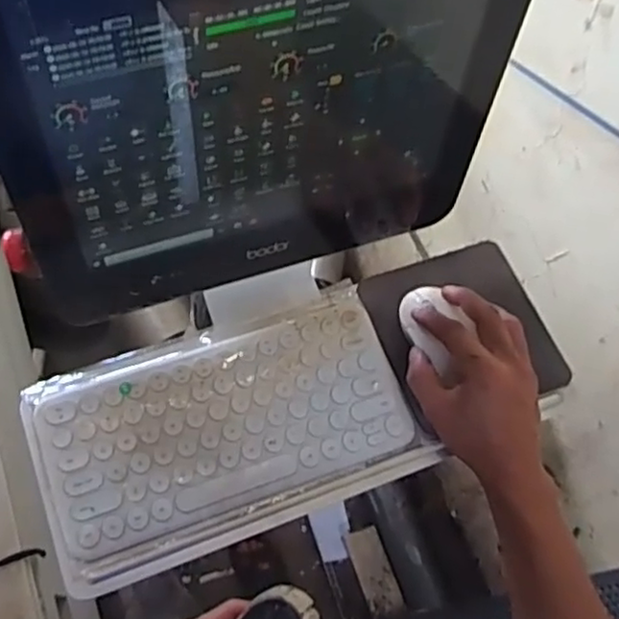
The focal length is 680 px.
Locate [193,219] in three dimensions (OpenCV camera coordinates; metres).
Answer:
(-0.081, -0.062, 0.462)

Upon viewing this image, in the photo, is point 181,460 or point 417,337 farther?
point 417,337

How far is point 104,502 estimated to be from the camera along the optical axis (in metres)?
0.50

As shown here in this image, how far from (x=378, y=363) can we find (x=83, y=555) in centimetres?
27.7

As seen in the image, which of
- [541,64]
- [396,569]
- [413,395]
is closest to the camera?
[413,395]

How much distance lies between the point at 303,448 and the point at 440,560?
3.549 feet

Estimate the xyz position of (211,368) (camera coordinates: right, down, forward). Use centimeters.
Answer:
(-8.1, 4.8, 54.8)

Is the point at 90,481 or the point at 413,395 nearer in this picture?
the point at 90,481

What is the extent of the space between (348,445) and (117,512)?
0.19 metres

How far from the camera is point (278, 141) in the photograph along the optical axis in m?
0.43

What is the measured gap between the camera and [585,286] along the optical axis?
94.5 centimetres

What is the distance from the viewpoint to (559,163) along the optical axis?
0.94 m

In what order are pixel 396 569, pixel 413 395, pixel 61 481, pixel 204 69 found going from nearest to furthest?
pixel 204 69
pixel 61 481
pixel 413 395
pixel 396 569

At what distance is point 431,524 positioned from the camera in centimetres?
152.1

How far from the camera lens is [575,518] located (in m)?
1.11

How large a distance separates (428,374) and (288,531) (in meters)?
1.15

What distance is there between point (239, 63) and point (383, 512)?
1.38m

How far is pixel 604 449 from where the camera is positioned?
1.01m

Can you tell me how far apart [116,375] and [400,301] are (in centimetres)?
25.3

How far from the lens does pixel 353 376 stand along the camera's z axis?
566mm

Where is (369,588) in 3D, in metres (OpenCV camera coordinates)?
(0.135, 0.636, 1.548)

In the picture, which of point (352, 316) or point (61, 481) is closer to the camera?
point (61, 481)

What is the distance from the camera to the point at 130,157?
39.6 cm
